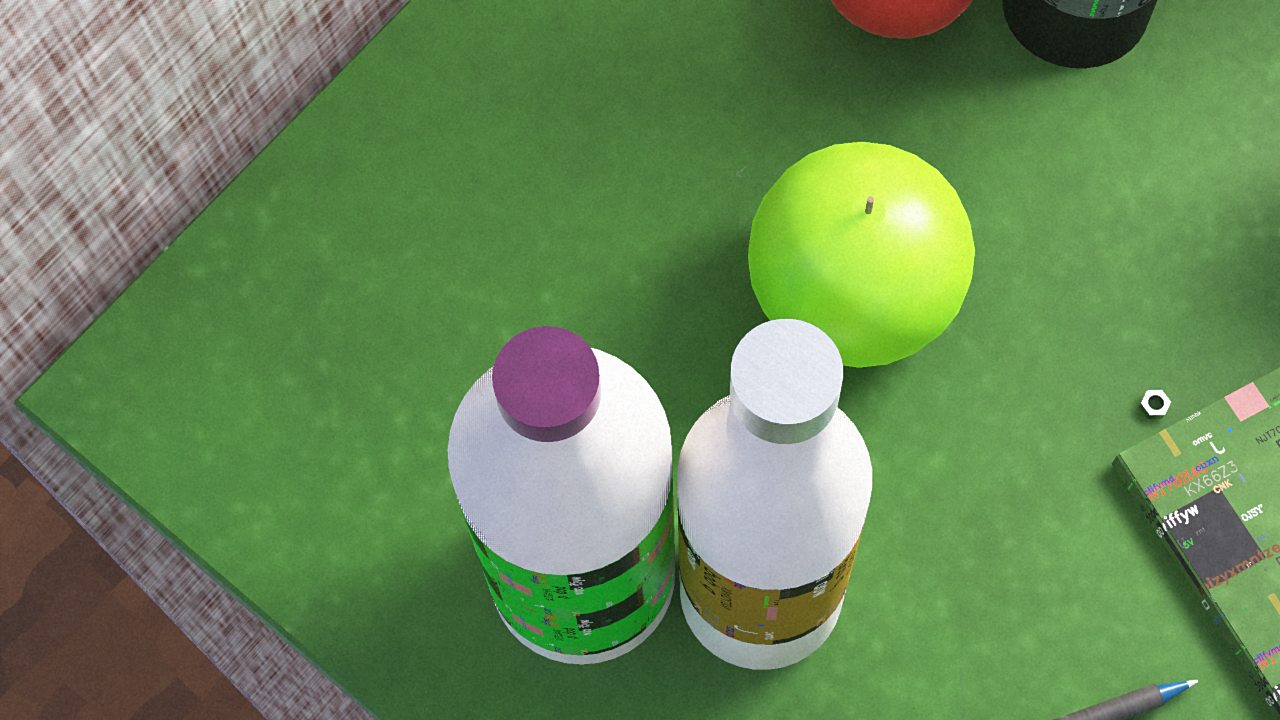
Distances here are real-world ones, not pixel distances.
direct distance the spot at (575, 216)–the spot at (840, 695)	21.5 cm
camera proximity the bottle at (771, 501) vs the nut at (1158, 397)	The bottle
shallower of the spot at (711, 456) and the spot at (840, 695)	The spot at (711, 456)
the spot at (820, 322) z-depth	76.3 cm
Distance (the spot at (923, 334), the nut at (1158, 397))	10.2 cm
